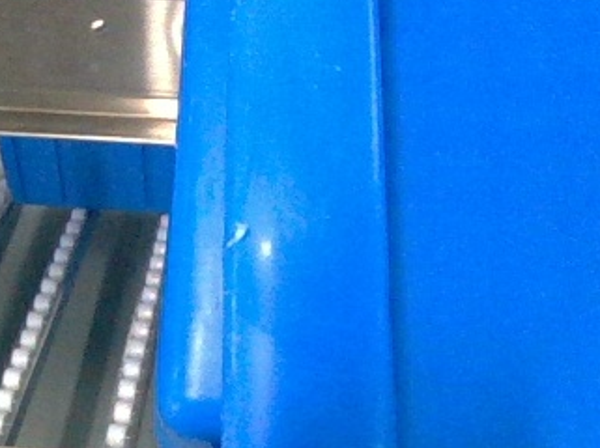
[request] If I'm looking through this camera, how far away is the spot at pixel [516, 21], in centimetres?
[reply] 28.0 cm
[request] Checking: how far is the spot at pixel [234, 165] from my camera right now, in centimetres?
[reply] 7.5 cm
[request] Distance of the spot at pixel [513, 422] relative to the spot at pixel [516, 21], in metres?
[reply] 0.140 m
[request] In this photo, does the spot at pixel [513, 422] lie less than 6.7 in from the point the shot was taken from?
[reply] No
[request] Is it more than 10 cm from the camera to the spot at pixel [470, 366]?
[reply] Yes
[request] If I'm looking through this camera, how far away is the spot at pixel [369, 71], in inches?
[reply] 3.2 in
